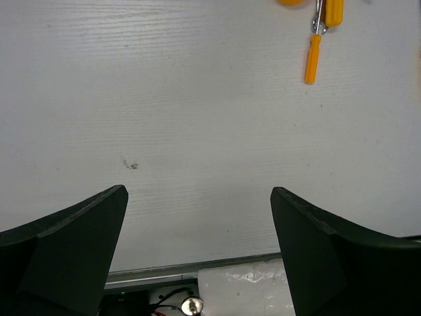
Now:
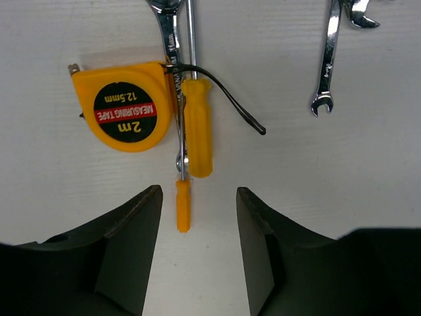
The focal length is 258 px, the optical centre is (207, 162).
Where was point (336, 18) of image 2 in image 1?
out of view
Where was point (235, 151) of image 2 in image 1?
[350, 18]
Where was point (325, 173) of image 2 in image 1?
[406, 40]
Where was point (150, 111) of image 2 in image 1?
out of view
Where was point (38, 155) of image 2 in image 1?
[216, 11]
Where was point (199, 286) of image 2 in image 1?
[310, 152]
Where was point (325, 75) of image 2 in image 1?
out of view
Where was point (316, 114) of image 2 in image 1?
out of view
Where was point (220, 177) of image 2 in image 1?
[338, 39]
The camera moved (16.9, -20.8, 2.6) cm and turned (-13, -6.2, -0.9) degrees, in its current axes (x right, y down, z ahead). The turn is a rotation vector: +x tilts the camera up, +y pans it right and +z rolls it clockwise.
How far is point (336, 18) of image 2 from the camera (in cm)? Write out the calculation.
In image 1: out of view, so can't triangulate
Depth by eye: about 15.4 cm
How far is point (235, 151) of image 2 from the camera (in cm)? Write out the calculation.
In image 1: (350, 18)
Lens distortion: small
With the camera's turn undone = (350, 18) rotated by (13, 6.2, 0.9) degrees = (425, -85)
Shift in y = -85 - 151 = -236 px
Pixels from centre = -85 - 162 = -247 px
Depth = (focal length * move down - pixels from centre * move ahead) / shift = (258 * (-20.8) - (-247) * 2.6) / (-236) = (-5366.4 - (-642.2)) / (-236) = -4724.2 / (-236) = 20.0 cm
